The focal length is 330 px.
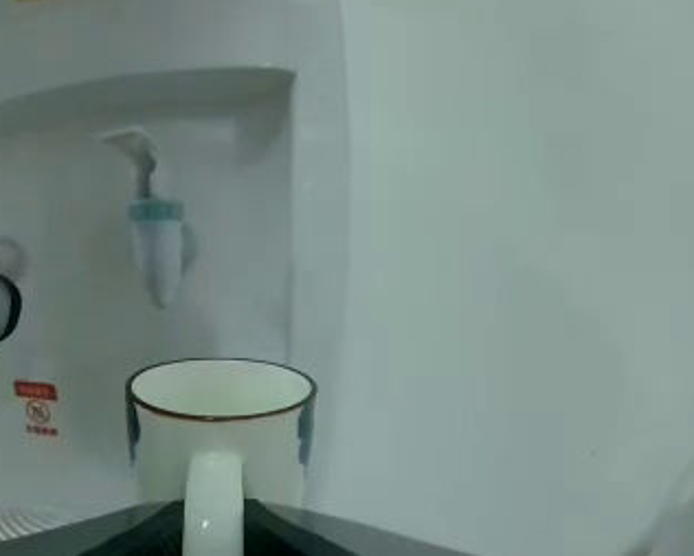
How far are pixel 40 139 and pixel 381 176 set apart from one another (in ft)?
0.706

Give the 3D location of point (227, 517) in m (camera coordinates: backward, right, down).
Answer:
(-0.076, -0.030, 0.069)

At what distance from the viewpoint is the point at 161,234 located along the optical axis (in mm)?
124

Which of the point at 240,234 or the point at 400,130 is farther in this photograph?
the point at 400,130

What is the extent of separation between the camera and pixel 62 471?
0.490ft

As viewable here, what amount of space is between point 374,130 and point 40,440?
1.043 ft

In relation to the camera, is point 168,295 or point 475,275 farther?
point 475,275

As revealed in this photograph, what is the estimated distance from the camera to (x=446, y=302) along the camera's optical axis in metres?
0.258

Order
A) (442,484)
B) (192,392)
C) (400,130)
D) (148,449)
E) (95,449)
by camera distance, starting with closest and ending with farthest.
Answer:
1. (148,449)
2. (192,392)
3. (95,449)
4. (400,130)
5. (442,484)

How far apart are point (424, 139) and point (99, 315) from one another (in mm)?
246

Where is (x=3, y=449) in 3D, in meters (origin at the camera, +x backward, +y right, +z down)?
(-0.131, -0.241, 0.121)

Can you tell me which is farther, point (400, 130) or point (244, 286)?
point (400, 130)

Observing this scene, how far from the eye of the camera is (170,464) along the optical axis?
0.087m

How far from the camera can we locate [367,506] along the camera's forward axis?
0.250 m

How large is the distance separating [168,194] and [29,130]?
0.319 feet

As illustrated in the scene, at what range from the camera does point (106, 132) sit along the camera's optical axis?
0.153 metres

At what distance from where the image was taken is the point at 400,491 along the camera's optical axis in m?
0.259

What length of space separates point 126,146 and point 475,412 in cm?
32.5

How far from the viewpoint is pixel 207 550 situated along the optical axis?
0.223 ft

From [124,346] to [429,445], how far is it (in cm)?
24.6

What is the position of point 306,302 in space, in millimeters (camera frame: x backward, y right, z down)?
(-199, -23, 14)

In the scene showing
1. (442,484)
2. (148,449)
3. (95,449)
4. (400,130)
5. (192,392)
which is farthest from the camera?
(442,484)

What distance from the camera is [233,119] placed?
0.175m
